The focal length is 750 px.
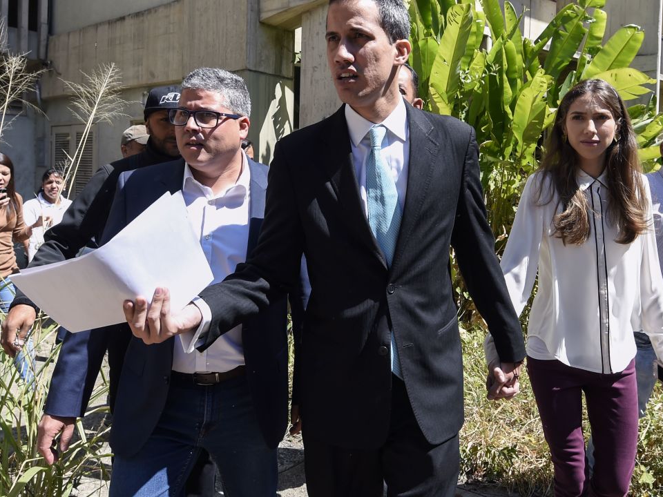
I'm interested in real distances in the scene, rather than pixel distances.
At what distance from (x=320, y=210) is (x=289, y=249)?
0.17 meters

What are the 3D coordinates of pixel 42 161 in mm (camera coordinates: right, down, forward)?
(-4978, -1507, 13162)

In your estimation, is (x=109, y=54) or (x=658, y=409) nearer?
(x=658, y=409)

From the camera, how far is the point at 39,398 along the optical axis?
330 centimetres

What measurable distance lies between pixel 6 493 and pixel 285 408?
1.28 meters

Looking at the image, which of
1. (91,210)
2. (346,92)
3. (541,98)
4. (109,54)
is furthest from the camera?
(109,54)

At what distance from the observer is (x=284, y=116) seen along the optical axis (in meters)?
9.48

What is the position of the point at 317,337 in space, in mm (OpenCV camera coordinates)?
(-44, 279, 2351)

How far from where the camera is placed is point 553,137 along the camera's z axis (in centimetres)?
346

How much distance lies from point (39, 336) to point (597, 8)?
21.7 ft

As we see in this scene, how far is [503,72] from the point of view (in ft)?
22.3

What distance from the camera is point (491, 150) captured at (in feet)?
22.9

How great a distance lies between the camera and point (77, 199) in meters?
3.15

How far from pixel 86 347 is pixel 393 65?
56.8 inches

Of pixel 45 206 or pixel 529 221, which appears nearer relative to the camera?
pixel 529 221

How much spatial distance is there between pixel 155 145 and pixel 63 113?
10301mm

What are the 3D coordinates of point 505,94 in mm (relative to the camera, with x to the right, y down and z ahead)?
(1597, -1408, 6771)

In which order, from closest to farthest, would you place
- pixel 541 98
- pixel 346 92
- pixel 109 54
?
pixel 346 92 → pixel 541 98 → pixel 109 54

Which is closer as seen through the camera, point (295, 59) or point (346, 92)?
point (346, 92)

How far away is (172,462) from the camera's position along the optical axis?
2532mm

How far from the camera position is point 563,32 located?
7526 mm

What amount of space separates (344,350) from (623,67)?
563cm

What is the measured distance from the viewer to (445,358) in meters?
2.37
